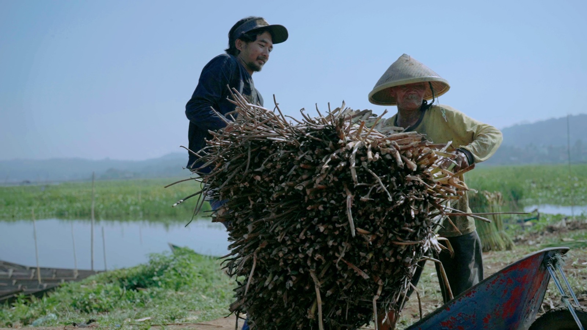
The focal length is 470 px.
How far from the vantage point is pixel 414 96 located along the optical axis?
9.61 ft

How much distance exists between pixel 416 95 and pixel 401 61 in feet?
0.77

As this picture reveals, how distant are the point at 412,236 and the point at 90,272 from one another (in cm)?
1118

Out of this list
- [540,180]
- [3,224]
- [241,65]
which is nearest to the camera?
[241,65]

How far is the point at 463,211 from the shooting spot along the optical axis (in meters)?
2.91

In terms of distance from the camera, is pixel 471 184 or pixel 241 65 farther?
pixel 471 184

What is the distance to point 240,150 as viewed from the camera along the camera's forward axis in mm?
2459

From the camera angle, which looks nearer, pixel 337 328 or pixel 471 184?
pixel 337 328

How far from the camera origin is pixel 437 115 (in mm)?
2980

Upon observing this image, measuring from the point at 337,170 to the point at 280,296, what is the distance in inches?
26.9

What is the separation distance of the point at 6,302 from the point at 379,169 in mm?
8059

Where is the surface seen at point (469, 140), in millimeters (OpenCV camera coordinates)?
(1098, -155, 2945)

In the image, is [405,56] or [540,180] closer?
[405,56]

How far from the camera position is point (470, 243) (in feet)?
9.73

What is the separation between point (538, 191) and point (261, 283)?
1086 inches

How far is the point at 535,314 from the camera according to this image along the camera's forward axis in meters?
2.36

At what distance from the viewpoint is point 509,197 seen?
13.1 metres

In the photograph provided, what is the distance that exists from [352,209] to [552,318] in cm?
114

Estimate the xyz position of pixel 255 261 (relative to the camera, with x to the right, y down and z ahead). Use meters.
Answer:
(-0.18, 0.47, 2.27)

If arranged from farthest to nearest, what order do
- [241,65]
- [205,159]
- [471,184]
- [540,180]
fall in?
1. [540,180]
2. [471,184]
3. [241,65]
4. [205,159]

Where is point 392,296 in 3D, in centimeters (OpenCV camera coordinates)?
(46, 61, 219)

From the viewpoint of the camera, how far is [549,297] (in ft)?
13.2

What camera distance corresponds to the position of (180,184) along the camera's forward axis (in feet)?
167
